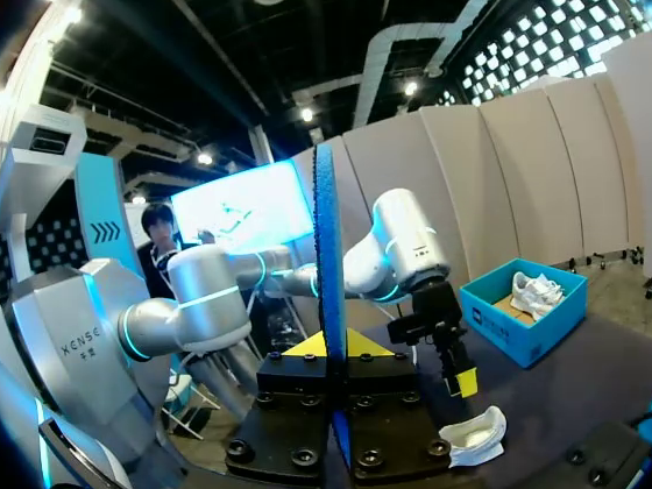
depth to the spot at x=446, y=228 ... 1.82 m
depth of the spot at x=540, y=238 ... 1.72 m
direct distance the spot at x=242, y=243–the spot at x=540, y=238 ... 2.74 m
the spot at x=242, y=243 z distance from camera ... 1.81 m
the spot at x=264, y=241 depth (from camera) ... 1.88 m
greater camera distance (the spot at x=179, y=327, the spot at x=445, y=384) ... The spot at x=445, y=384
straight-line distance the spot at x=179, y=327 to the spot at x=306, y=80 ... 5.37 m
